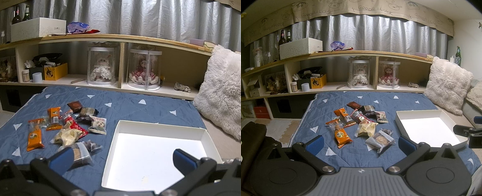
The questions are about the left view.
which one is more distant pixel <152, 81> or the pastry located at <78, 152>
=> pixel <152, 81>
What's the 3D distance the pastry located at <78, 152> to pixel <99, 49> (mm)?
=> 559 millimetres
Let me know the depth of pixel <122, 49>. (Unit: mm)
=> 757 millimetres
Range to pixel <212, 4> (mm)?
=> 822 millimetres
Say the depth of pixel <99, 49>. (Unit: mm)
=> 783 millimetres
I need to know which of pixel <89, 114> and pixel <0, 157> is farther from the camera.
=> pixel <89, 114>
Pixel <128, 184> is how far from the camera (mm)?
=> 341 millimetres
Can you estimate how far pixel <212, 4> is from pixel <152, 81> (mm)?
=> 765 millimetres
